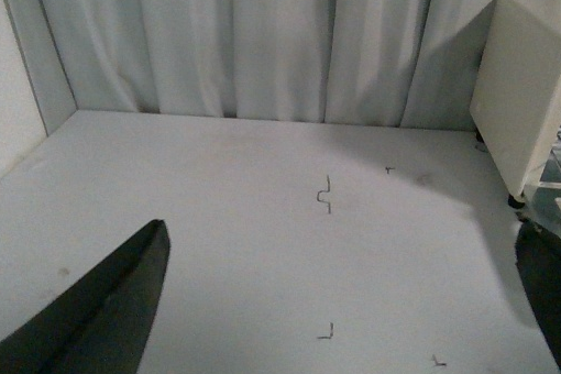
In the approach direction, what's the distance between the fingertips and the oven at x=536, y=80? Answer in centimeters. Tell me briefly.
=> 32.4cm ahead.
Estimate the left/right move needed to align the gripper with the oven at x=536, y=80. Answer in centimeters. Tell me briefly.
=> Around 23.4cm right.
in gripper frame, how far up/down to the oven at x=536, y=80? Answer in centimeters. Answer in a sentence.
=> It's 10.5cm down in the gripper's frame.
